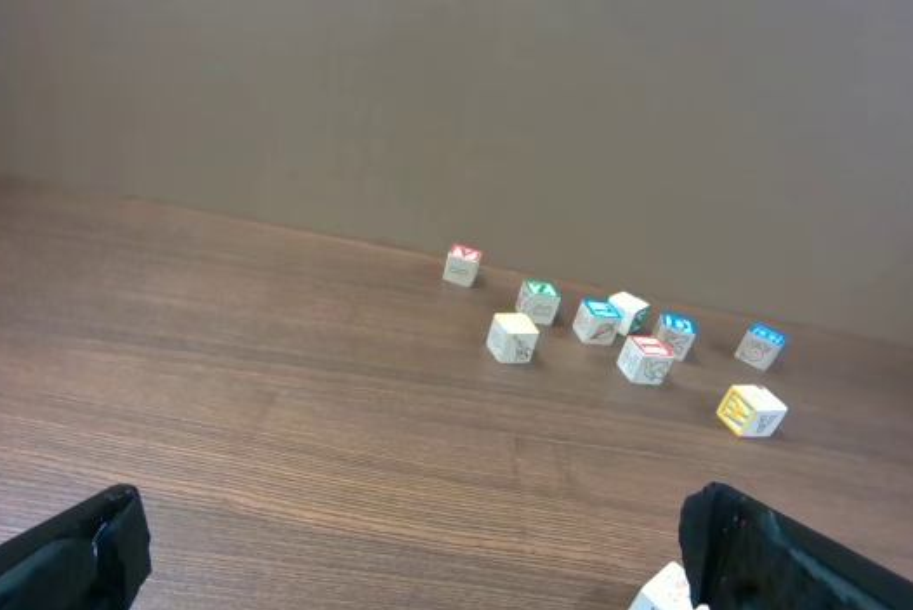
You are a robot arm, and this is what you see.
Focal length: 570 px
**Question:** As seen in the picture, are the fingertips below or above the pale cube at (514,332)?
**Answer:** below

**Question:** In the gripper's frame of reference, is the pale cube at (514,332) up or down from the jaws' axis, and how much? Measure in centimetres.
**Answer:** down by 14.1

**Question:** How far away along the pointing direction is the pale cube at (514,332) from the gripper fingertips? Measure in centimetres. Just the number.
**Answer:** 33.0

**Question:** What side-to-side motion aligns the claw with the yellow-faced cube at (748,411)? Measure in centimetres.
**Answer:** right by 24.8

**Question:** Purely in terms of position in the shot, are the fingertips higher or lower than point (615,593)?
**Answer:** higher

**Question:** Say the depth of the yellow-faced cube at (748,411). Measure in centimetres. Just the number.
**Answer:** 42.7

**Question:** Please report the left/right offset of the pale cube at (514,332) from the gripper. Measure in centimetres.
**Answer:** right by 7.2

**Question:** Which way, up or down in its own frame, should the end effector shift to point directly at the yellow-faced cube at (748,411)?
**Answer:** down

